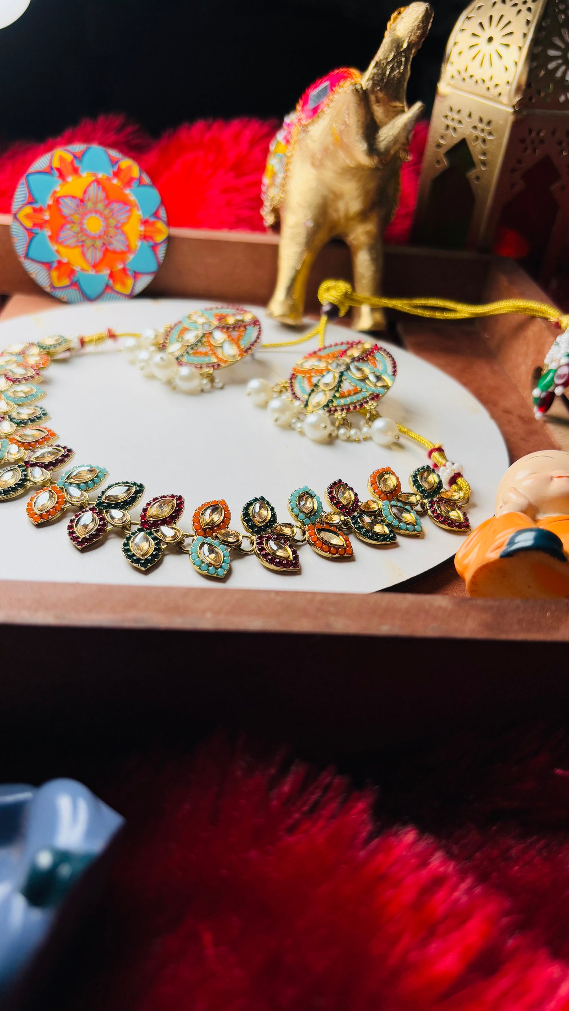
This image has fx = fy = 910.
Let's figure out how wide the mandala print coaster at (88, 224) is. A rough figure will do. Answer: 9 centimetres
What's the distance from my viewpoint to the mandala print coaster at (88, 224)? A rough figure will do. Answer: 49 centimetres
